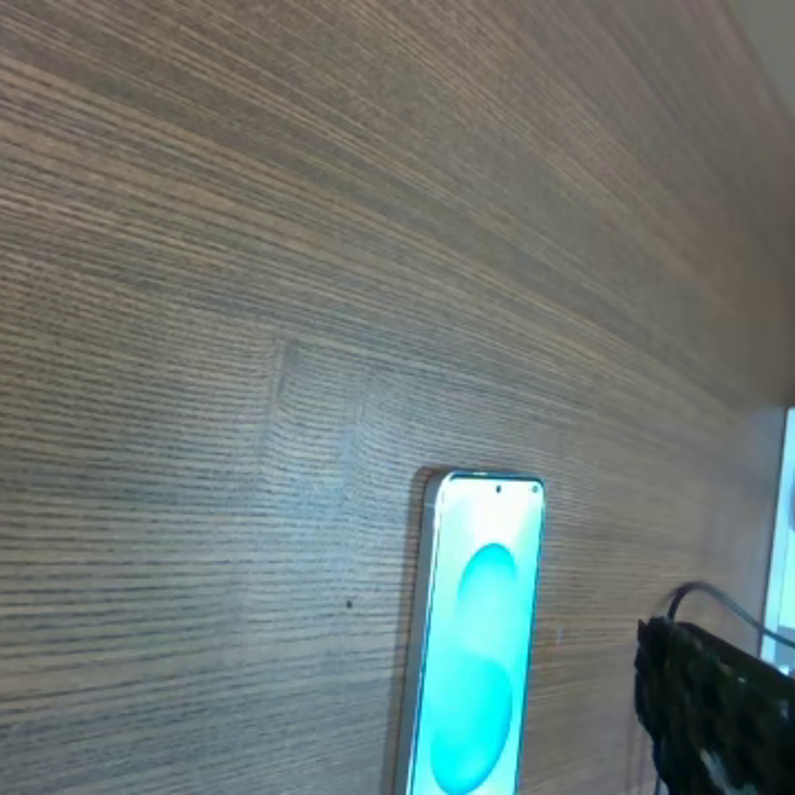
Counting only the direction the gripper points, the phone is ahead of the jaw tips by 150 millimeters.
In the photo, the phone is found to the right of the gripper.
